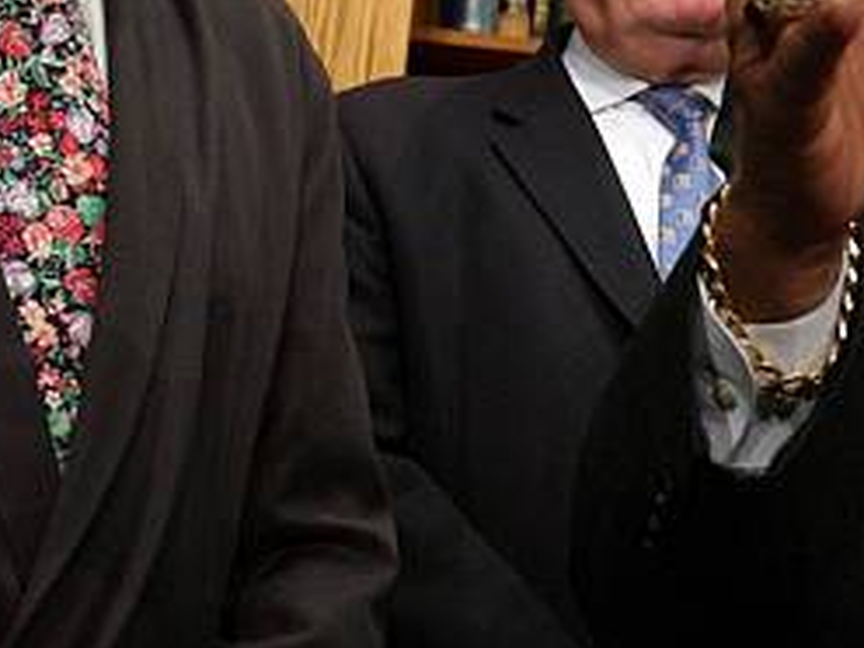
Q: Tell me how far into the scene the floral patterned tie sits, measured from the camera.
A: 150 centimeters
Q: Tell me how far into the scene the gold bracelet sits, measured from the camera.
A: 128 centimeters
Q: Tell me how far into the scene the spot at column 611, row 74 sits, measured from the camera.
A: 225 centimeters
